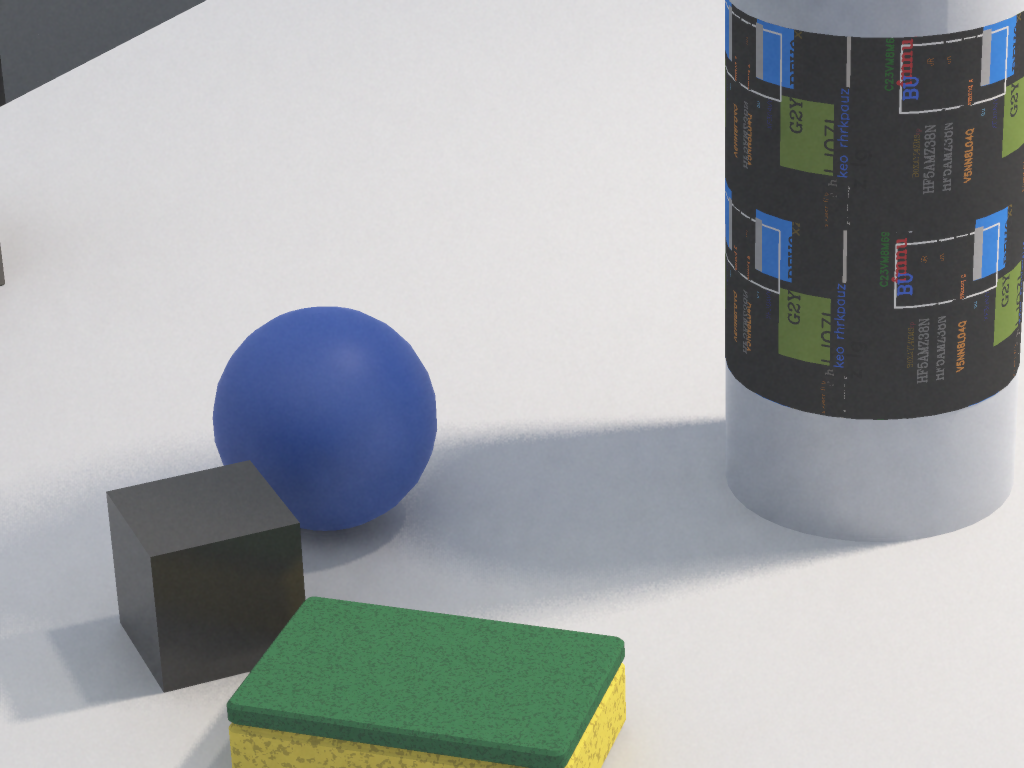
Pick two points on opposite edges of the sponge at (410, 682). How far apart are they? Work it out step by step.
Real span ≈ 9.8 cm
Endpoints: (242, 682), (624, 682)
Span in the image = 624 - 242 = 382 px
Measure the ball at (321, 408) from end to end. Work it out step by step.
Real span ≈ 6.5 cm
Endpoints: (242, 343), (415, 484)
Span in the image = √((415 - 242)² + (484 - 343)²) = 223 px
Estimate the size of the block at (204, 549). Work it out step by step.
Real span ≈ 5.9 cm
Endpoints: (188, 473), (232, 675)
Span in the image = √((232 - 188)² + (675 - 473)²) = 207 px
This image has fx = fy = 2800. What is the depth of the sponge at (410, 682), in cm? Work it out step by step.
Distance = focal length × real span / span in the image = 2800 × 9.8 / 382 = 71.8 cm
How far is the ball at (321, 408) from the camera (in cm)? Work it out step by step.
Distance = focal length × real span / span in the image = 2800 × 6.5 / 223 = 81.6 cm
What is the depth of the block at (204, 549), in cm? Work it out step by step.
Distance = focal length × real span / span in the image = 2800 × 5.9 / 207 = 79.8 cm
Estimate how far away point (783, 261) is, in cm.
79.8
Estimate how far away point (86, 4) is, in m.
3.676
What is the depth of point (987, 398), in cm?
81.7
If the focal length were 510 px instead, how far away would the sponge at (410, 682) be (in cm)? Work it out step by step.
Distance = focal length × real span / span in the image = 510 × 9.8 / 382 = 13.1 cm
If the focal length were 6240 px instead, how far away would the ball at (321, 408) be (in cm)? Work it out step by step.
Distance = focal length × real span / span in the image = 6240 × 6.5 / 223 = 181.9 cm
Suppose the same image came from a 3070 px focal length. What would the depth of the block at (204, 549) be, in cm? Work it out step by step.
Distance = focal length × real span / span in the image = 3070 × 5.9 / 207 = 87.5 cm
